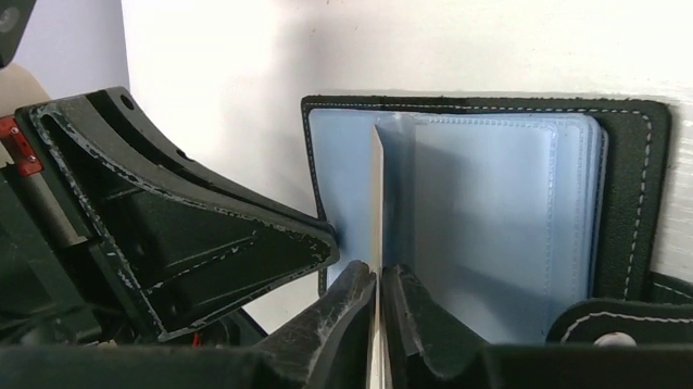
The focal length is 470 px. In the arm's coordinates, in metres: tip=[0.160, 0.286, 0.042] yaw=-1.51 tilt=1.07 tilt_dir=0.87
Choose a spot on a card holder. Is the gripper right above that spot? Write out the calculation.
Card holder: at (649, 305)
Spot straight below the gripper: (441, 257)
Gap right in the image ≈ 0.074 m
Gap up in the image ≈ 0.010 m (measured parallel to the ground, though from here the point appears below the landing spot)
Image right, in the arm's axes = (cos(yaw), sin(yaw)) = (cos(-1.51), sin(-1.51)) = (0.061, -0.998)
Image up, in the arm's axes = (-sin(yaw), cos(yaw)) = (0.998, 0.061)
Move = gap right × image right + gap up × image up = 0.074 × (0.061, -0.998) + 0.010 × (0.998, 0.061) = (0.014, -0.073) m
New position = tip + move = (0.160, 0.286) + (0.014, -0.073) = (0.174, 0.213) m
Length of the move = √(0.014² + (-0.073)²) = 0.074 m
Lined up (within 0.02 m)? 0.074 ≥ 0.02, so no
